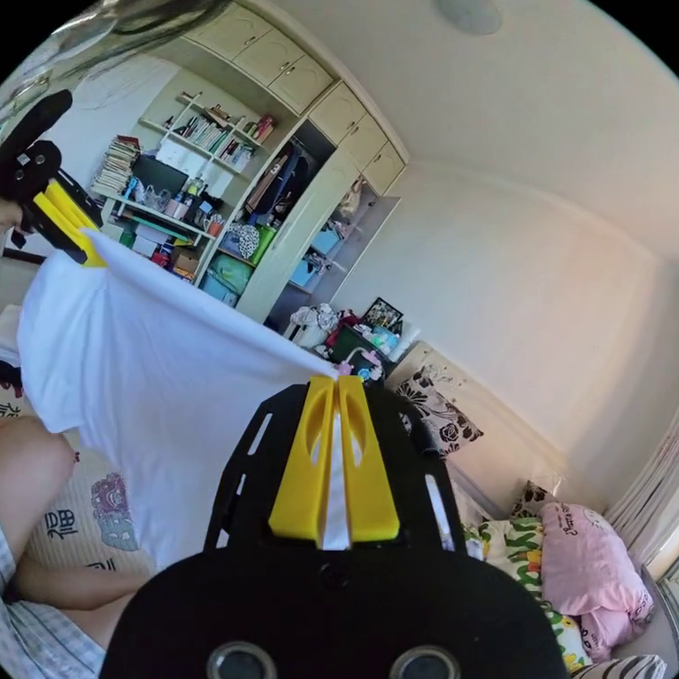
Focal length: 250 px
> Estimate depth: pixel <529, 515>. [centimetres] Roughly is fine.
98 centimetres, roughly.
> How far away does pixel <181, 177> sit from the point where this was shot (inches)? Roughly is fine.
It's about 69 inches away.
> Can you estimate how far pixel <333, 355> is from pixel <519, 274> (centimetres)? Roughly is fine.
Straight line: 169 centimetres.
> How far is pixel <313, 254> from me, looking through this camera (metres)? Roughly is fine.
2.76 metres, roughly.
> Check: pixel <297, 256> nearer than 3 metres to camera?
Yes
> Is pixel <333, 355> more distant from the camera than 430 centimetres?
No
